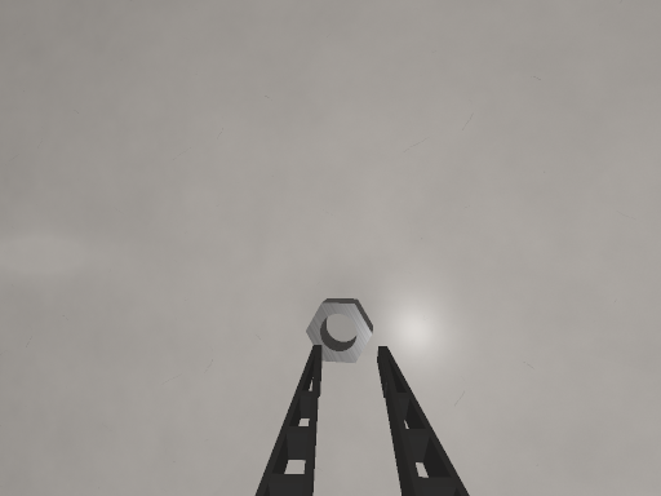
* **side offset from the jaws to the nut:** left: 1 cm
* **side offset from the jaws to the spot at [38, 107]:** left: 29 cm
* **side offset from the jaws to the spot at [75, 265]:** left: 24 cm
